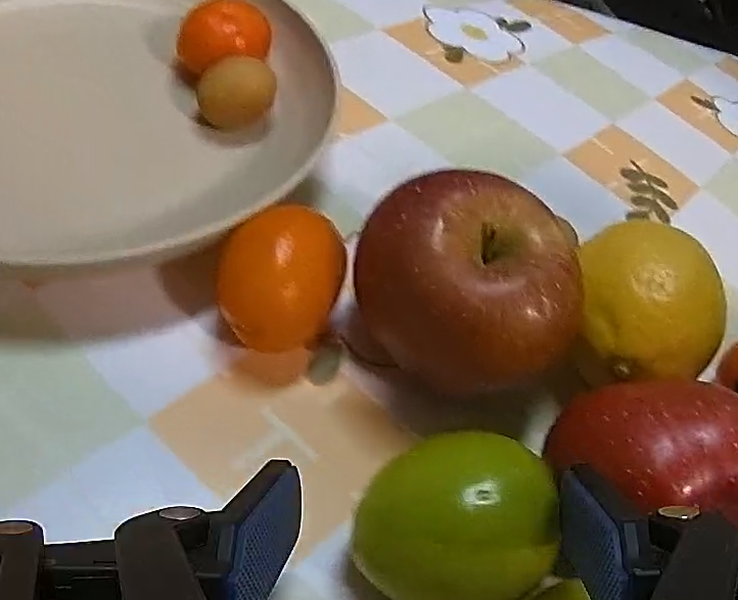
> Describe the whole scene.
A table is covered with a checkered cloth in white, pale green and orange, decorated with flowers and leaves. A pale plate at the upper left holds a small orange fruit and a small brownish round item, while more fruits in red, orange, yellow and green lie on the cloth. The two dark fingers of a gripper reach in from the bottom edge.
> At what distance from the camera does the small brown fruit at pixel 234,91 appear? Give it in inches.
Around 10.4 inches.
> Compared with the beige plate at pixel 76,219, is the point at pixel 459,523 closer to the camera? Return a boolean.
True
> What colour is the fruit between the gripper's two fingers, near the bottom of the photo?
Green
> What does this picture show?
A robot gripper is held over a table with various fruits and a plate on a checkered tablecloth.
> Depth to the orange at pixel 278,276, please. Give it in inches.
Around 8.0 inches.
